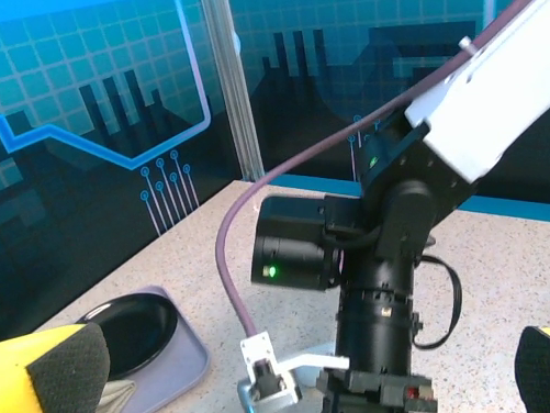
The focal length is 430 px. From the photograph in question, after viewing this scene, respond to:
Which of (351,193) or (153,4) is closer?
(153,4)

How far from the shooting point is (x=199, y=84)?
858 millimetres

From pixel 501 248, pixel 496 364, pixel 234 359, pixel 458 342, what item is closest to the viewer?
pixel 496 364

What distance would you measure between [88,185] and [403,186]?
57.1 cm

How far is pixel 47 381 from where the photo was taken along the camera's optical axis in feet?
0.257

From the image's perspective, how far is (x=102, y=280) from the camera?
727 mm

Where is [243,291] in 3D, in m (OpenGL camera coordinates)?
(-0.046, -0.124, -0.633)

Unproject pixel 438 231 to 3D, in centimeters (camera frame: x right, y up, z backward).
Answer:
(26.1, -3.9, -66.6)

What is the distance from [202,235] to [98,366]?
704mm

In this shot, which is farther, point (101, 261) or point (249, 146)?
point (249, 146)

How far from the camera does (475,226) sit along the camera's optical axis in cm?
65.8

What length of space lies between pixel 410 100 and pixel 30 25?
55.1cm

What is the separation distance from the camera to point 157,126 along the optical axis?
0.791 m

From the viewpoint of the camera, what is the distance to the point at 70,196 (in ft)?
2.209

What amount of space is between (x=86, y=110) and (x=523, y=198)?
73.3cm

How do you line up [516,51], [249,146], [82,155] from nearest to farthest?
[516,51], [82,155], [249,146]

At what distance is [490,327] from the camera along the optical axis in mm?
486

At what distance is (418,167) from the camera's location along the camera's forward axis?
0.866 feet

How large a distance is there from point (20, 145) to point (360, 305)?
1.742 feet

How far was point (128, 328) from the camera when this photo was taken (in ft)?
1.930

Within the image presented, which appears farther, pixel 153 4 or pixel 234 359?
pixel 153 4

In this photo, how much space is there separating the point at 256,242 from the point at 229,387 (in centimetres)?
25.2

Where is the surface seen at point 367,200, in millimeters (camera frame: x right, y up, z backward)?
(61, 4, -281)
